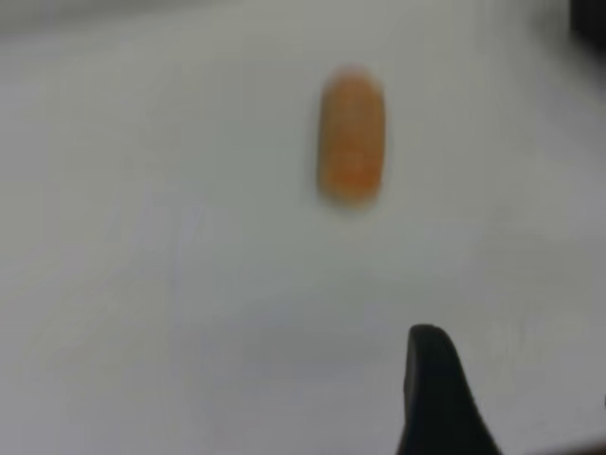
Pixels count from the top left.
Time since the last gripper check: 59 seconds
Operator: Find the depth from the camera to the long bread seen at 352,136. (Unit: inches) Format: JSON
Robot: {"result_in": 20.5}
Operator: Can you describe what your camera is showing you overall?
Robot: I see a blurry view of a pale grey surface with a single orange-brown, rounded, elongated object lying on it. A dark finger, probably part of my gripper, reaches in from the bottom edge. Another dark shape is partly visible in the top right corner.
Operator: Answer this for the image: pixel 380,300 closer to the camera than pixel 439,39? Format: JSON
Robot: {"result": true}
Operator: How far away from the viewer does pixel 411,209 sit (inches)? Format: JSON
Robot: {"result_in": 20.9}
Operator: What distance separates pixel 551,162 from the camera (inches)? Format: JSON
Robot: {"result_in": 21.5}
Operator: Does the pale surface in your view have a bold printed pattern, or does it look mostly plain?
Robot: It looks mostly plain, with only faint, blurry variations in shade.
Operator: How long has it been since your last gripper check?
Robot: 59 seconds
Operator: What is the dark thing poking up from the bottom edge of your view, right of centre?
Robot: Probably a finger of my gripper
